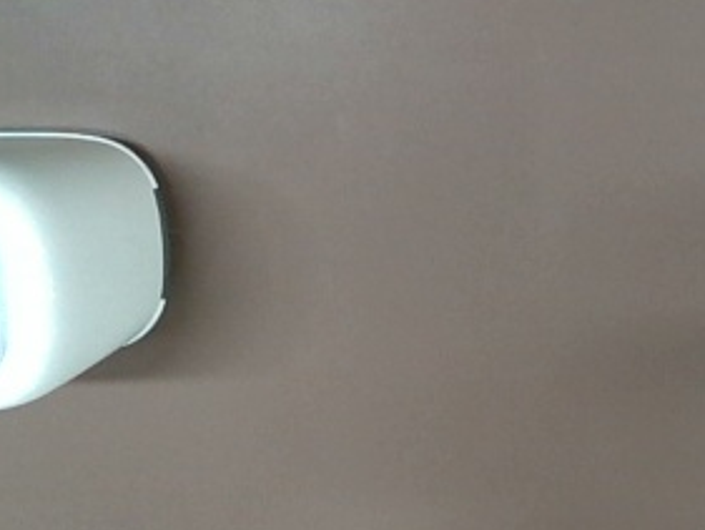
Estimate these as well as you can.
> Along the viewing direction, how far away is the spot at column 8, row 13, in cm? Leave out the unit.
63.0
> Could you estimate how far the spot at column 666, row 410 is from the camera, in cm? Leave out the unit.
61.2
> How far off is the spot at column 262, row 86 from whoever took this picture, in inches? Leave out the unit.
24.2
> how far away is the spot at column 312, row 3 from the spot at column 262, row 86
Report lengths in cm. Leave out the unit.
6.0
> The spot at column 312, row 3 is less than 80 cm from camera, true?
yep
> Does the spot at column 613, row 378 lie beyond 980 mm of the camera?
nope
